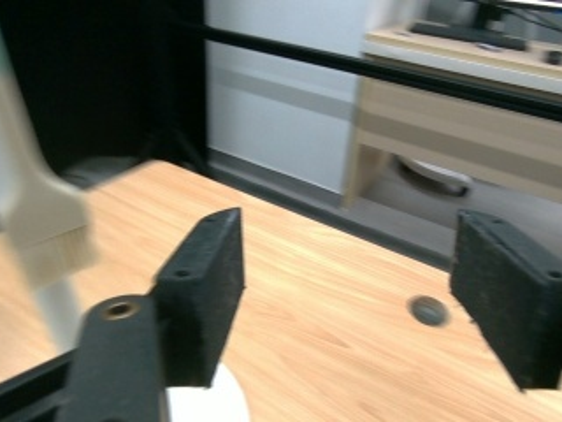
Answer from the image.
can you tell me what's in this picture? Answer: a black two-jaw gripper is held over a light wood tabletop, with a blurry white and beige brush-like object on the left, a round white thing partly hidden under the left jaw, and a desk with a keyboard in the background.
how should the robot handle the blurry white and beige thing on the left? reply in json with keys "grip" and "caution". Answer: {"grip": "close the jaws gently around its narrow handle-like part", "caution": "it's blurry and cut off by the frame, so get a clearer view before grabbing it"}
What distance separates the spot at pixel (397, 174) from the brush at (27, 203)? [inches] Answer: Roughly 81.2 inches.
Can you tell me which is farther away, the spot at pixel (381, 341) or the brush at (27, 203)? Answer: The spot at pixel (381, 341).
